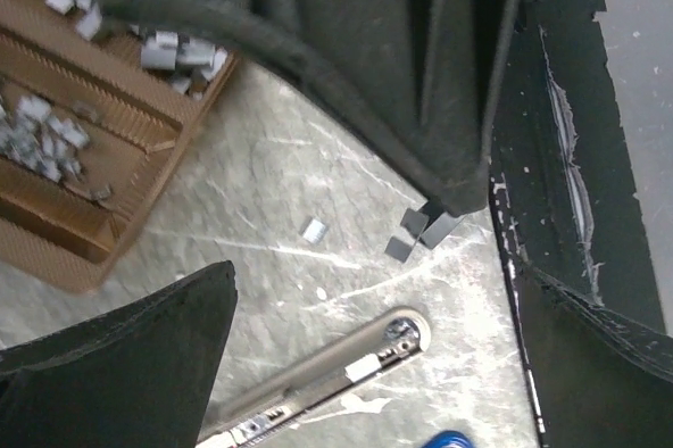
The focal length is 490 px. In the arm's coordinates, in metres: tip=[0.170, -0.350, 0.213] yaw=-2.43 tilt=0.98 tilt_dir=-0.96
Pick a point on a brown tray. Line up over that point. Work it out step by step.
Brown tray: pixel (39, 248)
Spot straight below the gripper: (342, 265)
Gap right in the image: about -0.171 m
Gap up in the image: about 0.008 m
Image right, in the arm's axes = (cos(yaw), sin(yaw)) = (cos(-2.43), sin(-2.43)) = (-0.757, -0.653)
Image up, in the arm's axes = (-sin(yaw), cos(yaw)) = (0.653, -0.757)
Move = gap right * image right + gap up * image up = -0.171 * (-0.757, -0.653) + 0.008 * (0.653, -0.757) = (0.135, 0.106) m
Goal = tip + move = (0.170, -0.350) + (0.135, 0.106) = (0.305, -0.244) m
Length of the move = sqrt(0.135^2 + 0.106^2) = 0.172 m
Lined up before the move (within 0.02 m)? 0.172 >= 0.02, so no
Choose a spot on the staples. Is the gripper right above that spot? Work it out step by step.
Staples: pixel (16, 129)
Spot straight below the gripper: (342, 265)
Gap right in the image: about -0.212 m
Gap up in the image: about 0.085 m
Image right, in the arm's axes = (cos(yaw), sin(yaw)) = (cos(-2.43), sin(-2.43)) = (-0.757, -0.653)
Image up, in the arm's axes = (-sin(yaw), cos(yaw)) = (0.653, -0.757)
Move = gap right * image right + gap up * image up = -0.212 * (-0.757, -0.653) + 0.085 * (0.653, -0.757) = (0.216, 0.074) m
Goal = tip + move = (0.170, -0.350) + (0.216, 0.074) = (0.386, -0.276) m
Length of the move = sqrt(0.216^2 + 0.074^2) = 0.228 m
Lined up (within 0.02 m)? 0.228 >= 0.02, so no
